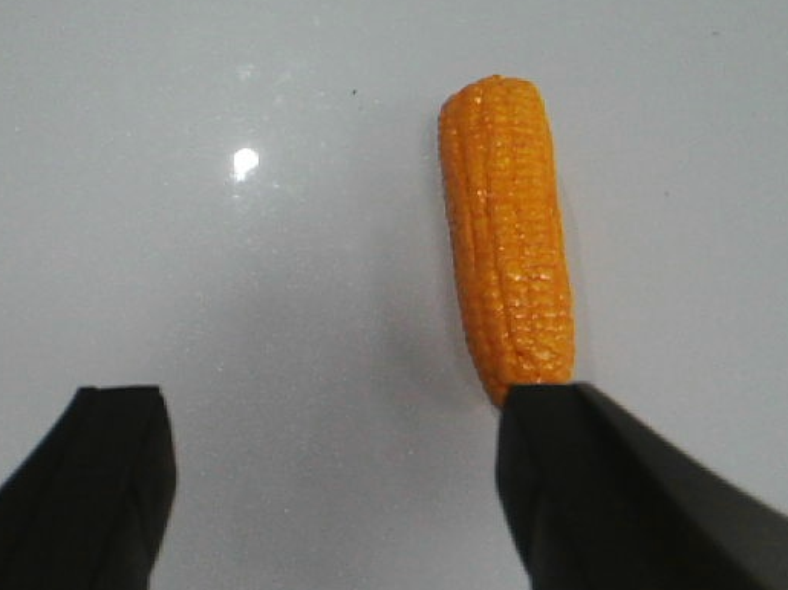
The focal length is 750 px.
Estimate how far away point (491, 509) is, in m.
0.27
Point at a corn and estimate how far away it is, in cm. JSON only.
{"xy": [496, 139], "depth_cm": 28.3}
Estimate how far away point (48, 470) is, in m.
0.09
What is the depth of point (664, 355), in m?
0.29
